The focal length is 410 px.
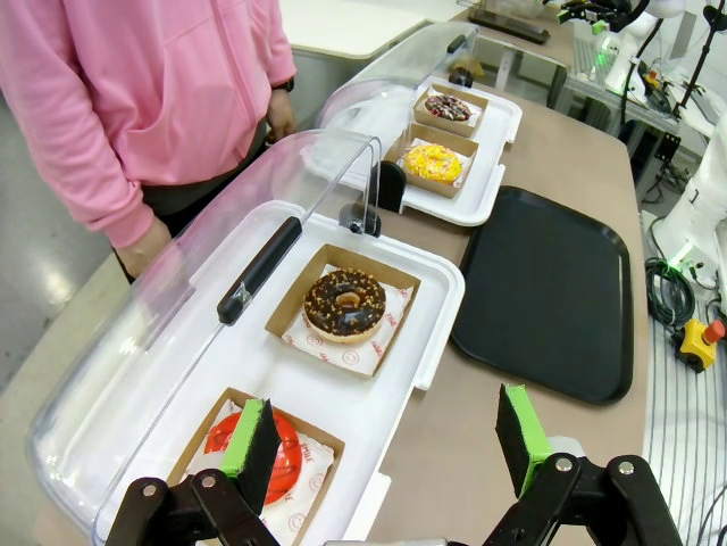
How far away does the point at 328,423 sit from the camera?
402 millimetres

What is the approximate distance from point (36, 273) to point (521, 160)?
5.374 ft

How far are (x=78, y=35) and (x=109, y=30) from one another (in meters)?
0.037

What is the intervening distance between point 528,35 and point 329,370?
1.505 metres

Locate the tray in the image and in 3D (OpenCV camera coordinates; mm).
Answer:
(548, 290), at (259, 16, 539)

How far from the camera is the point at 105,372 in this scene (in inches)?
9.42

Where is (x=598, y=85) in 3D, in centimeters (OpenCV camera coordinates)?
(80.9, -66.5, 114.9)

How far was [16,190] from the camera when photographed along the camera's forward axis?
105.8cm

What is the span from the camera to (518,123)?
2.739ft

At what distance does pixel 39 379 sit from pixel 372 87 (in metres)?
1.471

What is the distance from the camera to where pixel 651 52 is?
1.369m

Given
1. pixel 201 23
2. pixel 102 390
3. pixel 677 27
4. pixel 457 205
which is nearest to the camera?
pixel 102 390

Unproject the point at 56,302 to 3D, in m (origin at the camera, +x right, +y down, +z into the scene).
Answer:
(-1.237, 0.092, 1.336)

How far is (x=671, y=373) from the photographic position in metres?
0.617

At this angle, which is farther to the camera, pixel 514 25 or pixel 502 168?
pixel 514 25

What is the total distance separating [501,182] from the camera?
26.98 inches

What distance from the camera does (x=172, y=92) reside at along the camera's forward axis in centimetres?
43.4

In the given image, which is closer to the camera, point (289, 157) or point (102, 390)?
point (102, 390)
